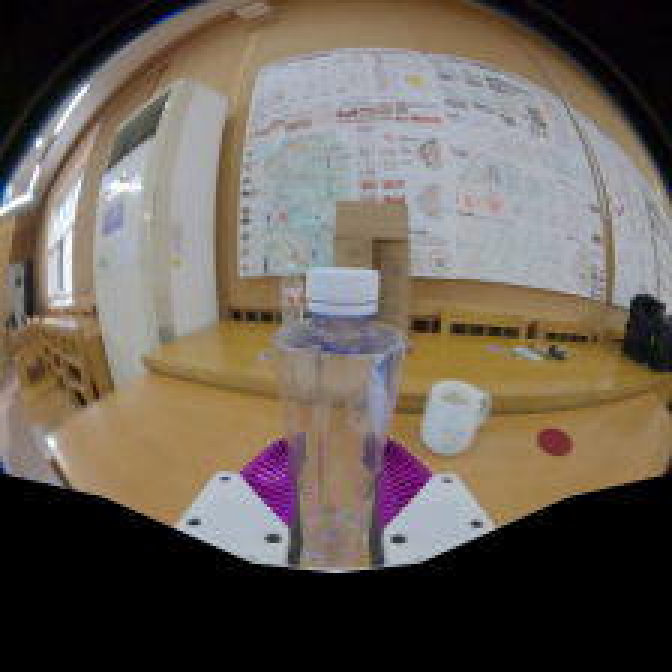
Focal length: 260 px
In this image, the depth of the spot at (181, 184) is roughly 27.5 inches.
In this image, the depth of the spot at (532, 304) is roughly 31.5 inches.
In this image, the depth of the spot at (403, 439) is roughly 16.1 inches.
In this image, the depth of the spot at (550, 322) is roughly 30.8 inches.
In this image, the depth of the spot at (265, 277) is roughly 40.2 inches.
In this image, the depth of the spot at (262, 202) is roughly 36.3 inches.
